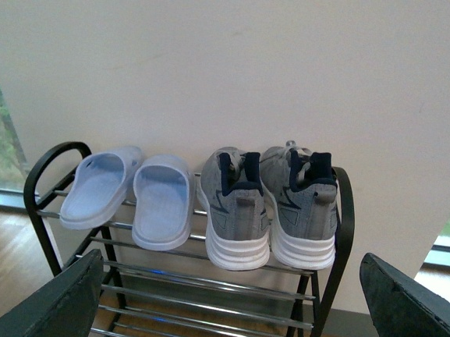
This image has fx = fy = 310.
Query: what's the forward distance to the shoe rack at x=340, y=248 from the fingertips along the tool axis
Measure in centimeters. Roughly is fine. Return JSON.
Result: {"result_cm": 19}
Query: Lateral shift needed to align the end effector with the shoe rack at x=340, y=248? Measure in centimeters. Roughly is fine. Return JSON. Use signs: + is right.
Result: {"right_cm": 14}
